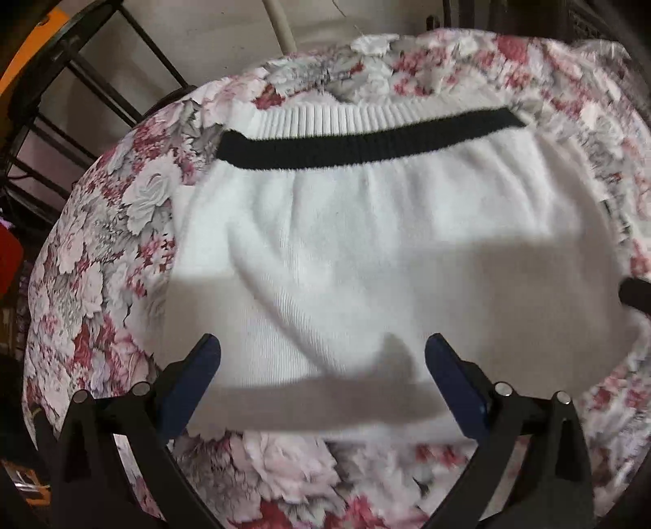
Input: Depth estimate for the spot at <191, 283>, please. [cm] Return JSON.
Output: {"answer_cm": 17.8}
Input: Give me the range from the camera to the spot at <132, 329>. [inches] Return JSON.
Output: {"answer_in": 7.9}
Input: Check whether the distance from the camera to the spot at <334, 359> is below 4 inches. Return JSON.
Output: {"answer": false}
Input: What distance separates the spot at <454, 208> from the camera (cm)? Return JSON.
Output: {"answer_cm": 14.9}
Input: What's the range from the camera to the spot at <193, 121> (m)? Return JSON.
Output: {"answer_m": 0.237}
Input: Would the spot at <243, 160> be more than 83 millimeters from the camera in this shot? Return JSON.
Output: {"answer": true}
